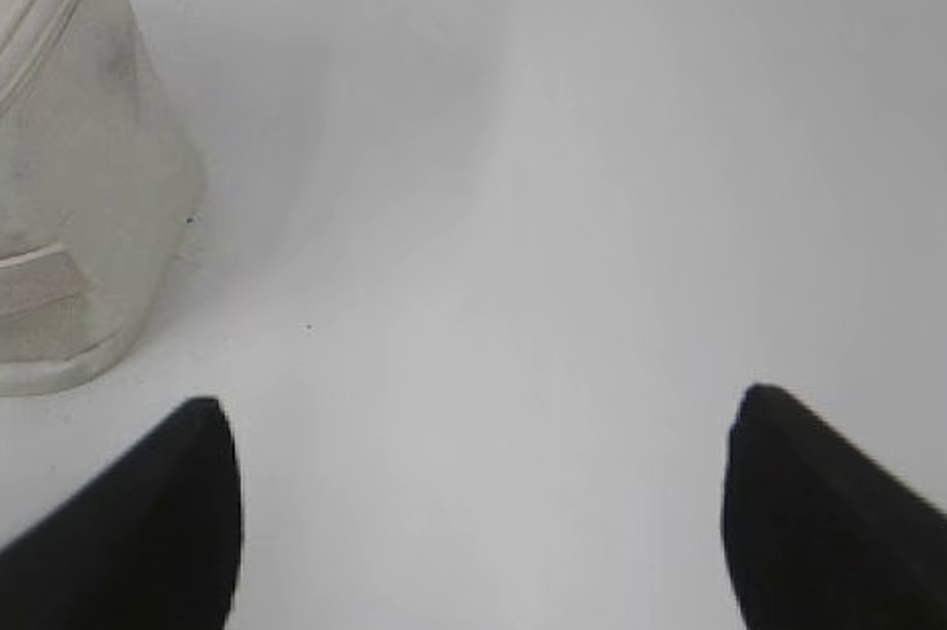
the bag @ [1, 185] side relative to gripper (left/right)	left
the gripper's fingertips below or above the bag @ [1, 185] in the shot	below
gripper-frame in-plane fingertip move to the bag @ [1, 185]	14 centimetres left and 3 centimetres down
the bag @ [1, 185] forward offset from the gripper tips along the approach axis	19 centimetres
